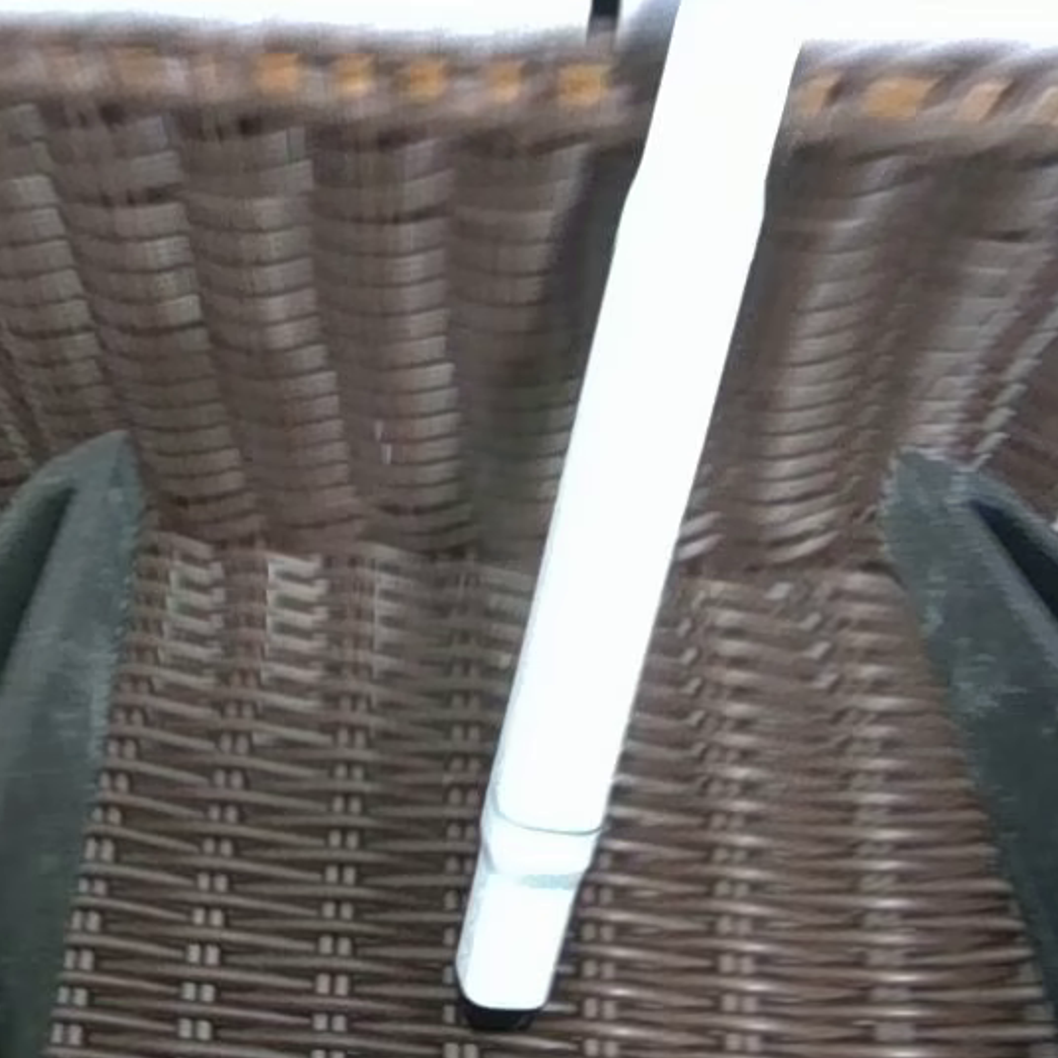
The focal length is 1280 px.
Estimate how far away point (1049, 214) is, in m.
0.177
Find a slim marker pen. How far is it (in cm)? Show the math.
Position in the image: (618, 474)
Endpoints: (562, 475), (683, 503)
Apparent span = √((683 − 562)² + (503 − 475)²) = 124 px
Physical span ≈ 1.6 cm
Distance = focal length × physical span / apparent span = 1280 × 1.6 / 124 = 16.5 cm
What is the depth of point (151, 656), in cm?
23.7
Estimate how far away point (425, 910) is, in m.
0.212
